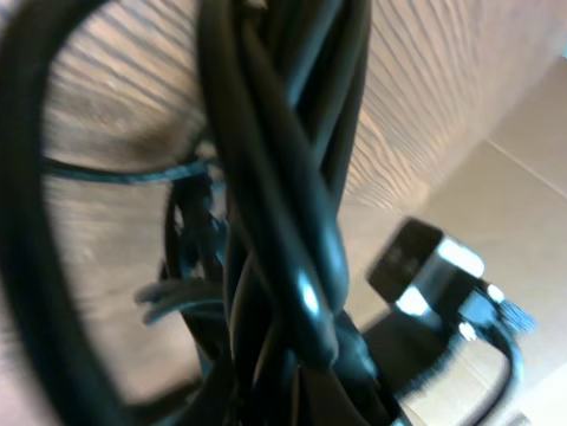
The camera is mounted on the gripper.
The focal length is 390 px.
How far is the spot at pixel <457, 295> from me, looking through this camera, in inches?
~6.4 inches.
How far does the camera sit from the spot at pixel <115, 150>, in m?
~0.144 meters.
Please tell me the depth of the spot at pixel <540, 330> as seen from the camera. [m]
~0.770 meters.
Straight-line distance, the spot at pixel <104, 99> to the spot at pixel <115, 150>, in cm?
~2.3 centimeters.
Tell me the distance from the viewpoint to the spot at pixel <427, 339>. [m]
~0.169 meters.
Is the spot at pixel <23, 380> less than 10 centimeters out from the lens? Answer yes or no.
No.
